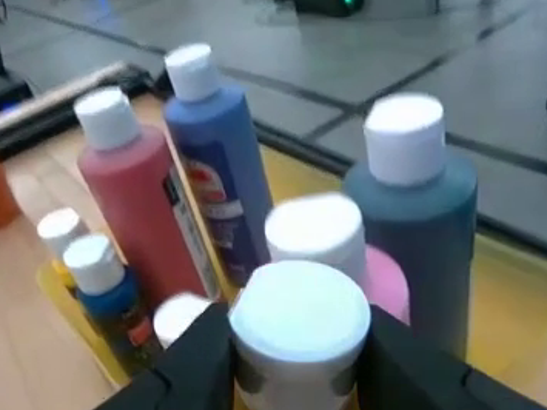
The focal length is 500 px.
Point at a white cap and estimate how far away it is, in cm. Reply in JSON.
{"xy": [296, 321], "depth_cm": 9.3}
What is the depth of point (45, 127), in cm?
66.3
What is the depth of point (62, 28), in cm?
489.9
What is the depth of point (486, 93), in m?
2.17
